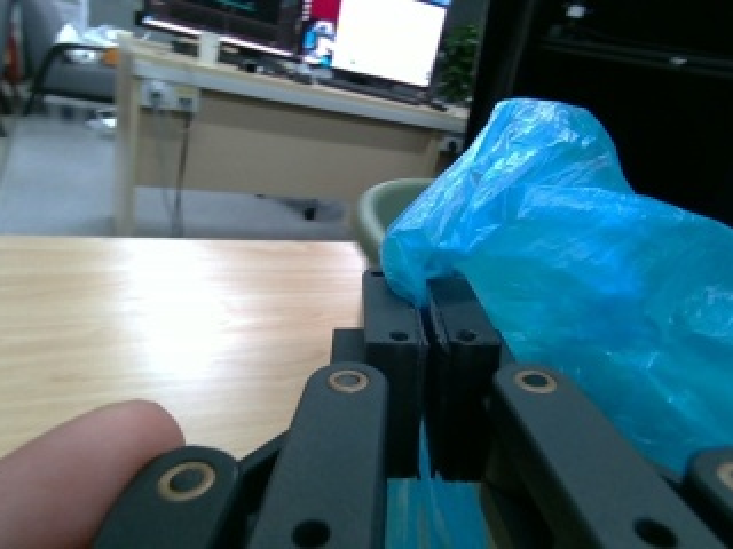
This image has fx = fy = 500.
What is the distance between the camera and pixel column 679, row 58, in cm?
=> 118.8 centimeters
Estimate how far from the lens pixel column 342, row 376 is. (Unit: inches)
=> 2.8 inches
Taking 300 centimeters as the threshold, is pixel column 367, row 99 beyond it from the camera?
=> no
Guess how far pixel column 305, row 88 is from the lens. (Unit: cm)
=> 172.4 centimeters
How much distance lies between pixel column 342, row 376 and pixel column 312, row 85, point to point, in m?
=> 1.906 meters
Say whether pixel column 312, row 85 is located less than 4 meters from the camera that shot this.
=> yes
